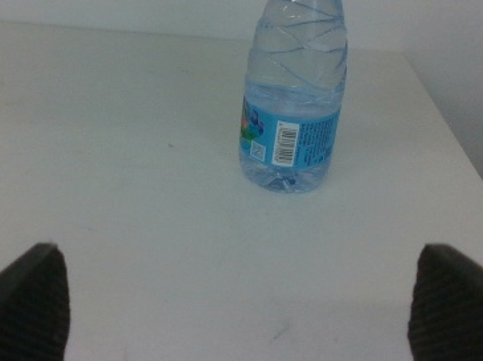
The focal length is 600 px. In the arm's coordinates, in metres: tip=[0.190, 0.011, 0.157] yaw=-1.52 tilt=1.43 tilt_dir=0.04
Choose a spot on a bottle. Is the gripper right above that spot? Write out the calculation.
Bottle: at (299, 49)
Spot straight below the gripper: below the image
Error right in the image ≈ 0.049 m
Error up in the image ≈ 0.255 m
Image right, in the arm's axes = (cos(yaw), sin(yaw)) = (cos(-1.52), sin(-1.52)) = (0.051, -0.999)
Image up, in the arm's axes = (-sin(yaw), cos(yaw)) = (0.999, 0.051)
Move = error right × image right + error up × image up = 0.049 × (0.051, -0.999) + 0.255 × (0.999, 0.051) = (0.257, -0.036) m
Target = tip + move = (0.190, 0.011) + (0.257, -0.036) = (0.447, -0.025) m
Length of the move = √(0.257² + (-0.036)²) = 0.260 m
Lined up (within 0.02 m)? 0.260 ≥ 0.02, so no
